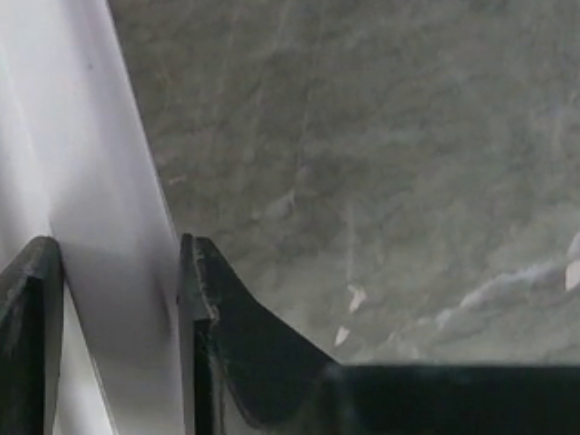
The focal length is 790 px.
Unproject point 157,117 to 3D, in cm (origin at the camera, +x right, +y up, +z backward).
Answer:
(-5.0, 3.7, -28.9)

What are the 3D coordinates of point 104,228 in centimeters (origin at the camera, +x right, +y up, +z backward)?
(-3.4, -0.2, -14.0)

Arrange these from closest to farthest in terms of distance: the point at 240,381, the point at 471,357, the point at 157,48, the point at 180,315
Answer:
the point at 240,381, the point at 180,315, the point at 157,48, the point at 471,357

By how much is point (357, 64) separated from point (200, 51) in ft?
0.186

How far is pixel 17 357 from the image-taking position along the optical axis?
3.88 inches

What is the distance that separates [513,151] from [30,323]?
8.86 inches

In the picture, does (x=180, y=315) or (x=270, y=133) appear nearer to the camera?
(x=180, y=315)

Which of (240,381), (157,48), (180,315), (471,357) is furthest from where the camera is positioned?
(471,357)

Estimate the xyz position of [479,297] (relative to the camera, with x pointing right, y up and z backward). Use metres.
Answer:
(0.067, -0.028, -0.306)

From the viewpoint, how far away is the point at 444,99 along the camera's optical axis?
29.3cm

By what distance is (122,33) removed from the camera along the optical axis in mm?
283

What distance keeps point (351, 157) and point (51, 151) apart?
17.0 cm

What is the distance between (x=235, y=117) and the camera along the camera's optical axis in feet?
0.952

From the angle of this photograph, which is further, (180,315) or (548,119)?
(548,119)

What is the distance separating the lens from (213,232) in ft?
0.974

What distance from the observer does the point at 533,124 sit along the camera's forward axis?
29.7 centimetres

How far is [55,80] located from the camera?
5.38 inches

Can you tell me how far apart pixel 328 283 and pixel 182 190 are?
0.210ft

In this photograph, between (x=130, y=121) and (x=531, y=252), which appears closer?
(x=130, y=121)

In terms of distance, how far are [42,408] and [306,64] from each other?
7.81 inches

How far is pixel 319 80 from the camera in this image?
0.290 meters

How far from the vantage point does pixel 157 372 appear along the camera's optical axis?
0.472ft
